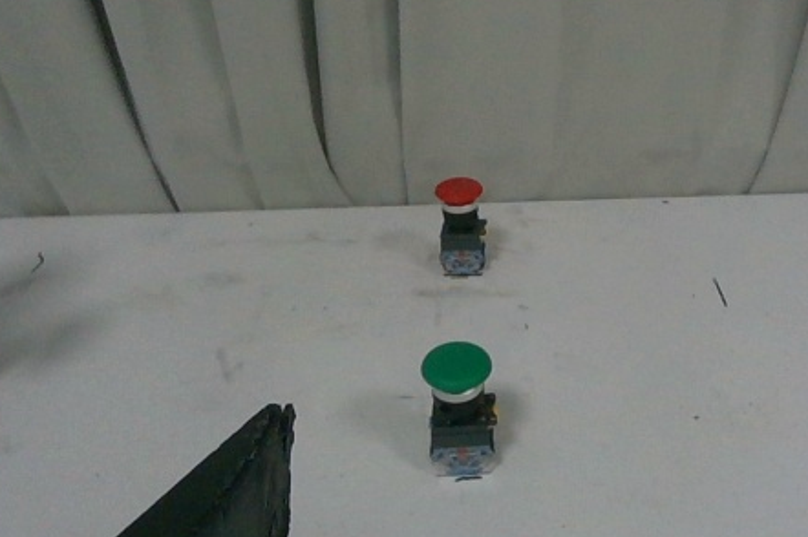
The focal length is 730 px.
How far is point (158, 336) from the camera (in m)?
0.548
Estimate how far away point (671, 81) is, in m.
0.632
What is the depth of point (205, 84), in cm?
62.7
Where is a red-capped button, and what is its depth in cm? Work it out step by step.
Location: (456, 190)
Edges: (435, 191), (481, 191)
Size in pixels = 481 - 435 = 46 px
Real size: about 3.6 cm
Distance from the camera = focal length * real size / size in pixels = 730 * 3.6 / 46 = 57.1 cm
